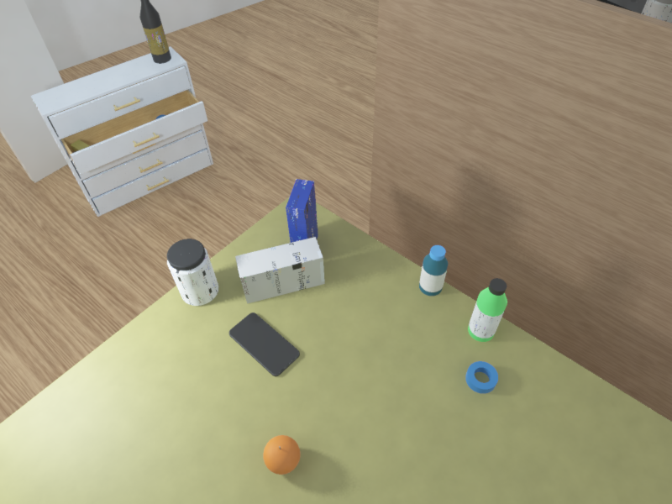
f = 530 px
* **straight-line distance the phone at x=264, y=343 to point x=196, y=316:** 0.169m
* **straight-line distance point x=470, y=328 to the jar at x=192, y=271:** 0.567m
* **straight-line distance the bottle at x=433, y=271 to point x=416, y=113:** 0.499m
